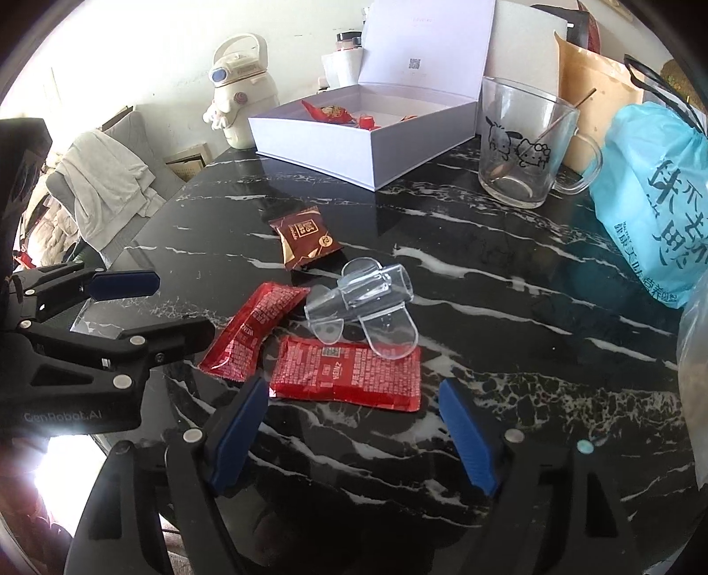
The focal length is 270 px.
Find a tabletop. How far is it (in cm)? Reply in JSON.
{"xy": [509, 283], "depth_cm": 15.8}
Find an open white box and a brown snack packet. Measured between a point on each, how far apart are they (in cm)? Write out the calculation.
Open white box: pixel (367, 146), depth ≈ 19.5 cm
Brown snack packet: pixel (305, 237), depth ≈ 18.7 cm
Offset across the image ≈ 9.4 cm
Depth offset = 19.5 - 18.7 = 0.8 cm
Distance = sqrt(offset across the image^2 + depth offset^2) = sqrt(9.4^2 + 0.8^2) = 9.4 cm
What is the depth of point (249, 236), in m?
0.21
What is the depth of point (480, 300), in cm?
15.3
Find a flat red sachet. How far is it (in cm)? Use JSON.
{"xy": [345, 374], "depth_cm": 12.8}
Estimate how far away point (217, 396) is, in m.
0.14
